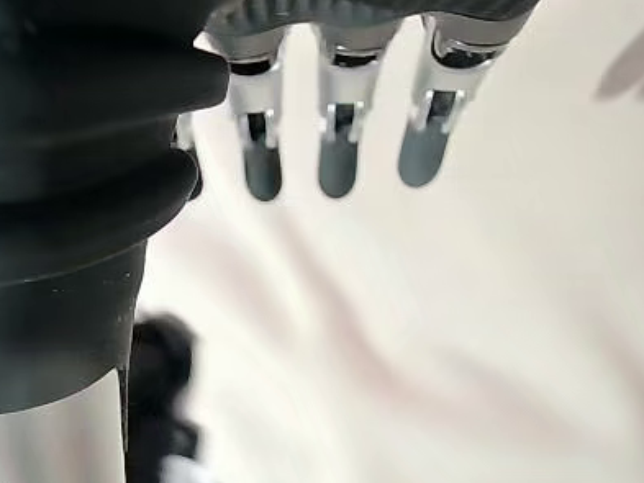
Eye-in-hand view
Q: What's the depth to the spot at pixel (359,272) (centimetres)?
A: 31 centimetres
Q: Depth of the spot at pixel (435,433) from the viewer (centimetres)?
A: 27 centimetres
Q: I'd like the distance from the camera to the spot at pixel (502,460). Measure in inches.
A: 10 inches
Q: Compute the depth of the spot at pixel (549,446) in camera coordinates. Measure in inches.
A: 10 inches
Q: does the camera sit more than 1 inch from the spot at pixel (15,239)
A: Yes
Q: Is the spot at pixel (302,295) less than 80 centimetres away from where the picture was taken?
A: Yes
